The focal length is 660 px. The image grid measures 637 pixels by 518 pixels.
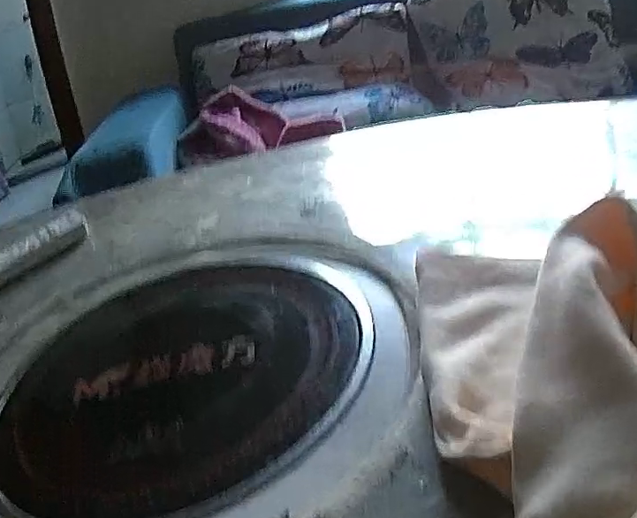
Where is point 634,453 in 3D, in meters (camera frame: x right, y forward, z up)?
(0.103, 0.190, -0.061)

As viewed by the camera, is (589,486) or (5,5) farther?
(5,5)

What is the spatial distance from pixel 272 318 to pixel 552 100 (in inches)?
64.15

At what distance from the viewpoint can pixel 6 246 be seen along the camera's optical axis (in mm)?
606

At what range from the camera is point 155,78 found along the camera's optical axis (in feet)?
6.55

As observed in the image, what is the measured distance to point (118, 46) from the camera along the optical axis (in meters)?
1.95

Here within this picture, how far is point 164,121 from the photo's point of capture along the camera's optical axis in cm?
156.1

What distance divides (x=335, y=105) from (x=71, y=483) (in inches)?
58.37

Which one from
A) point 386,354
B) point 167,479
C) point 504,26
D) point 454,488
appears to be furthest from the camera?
point 504,26

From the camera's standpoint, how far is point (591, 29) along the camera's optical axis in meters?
1.80

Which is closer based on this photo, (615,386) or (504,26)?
(615,386)

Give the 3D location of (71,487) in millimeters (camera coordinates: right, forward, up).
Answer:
(-126, 293, -103)

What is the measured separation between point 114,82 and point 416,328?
1.90 meters

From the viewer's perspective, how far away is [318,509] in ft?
0.80

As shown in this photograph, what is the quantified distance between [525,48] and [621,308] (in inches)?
67.74

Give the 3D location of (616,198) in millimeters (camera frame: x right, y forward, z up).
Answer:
(139, 292, 34)

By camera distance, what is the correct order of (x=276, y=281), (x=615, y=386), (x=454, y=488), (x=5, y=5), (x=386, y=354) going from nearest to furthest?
(x=615, y=386)
(x=454, y=488)
(x=386, y=354)
(x=276, y=281)
(x=5, y=5)

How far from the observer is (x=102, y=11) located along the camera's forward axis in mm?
1899

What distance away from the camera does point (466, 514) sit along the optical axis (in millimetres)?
225

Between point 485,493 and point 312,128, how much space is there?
1.35m

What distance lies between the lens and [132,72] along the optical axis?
78.25 inches

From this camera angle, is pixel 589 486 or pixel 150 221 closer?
pixel 589 486

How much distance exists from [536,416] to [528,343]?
0.04 meters
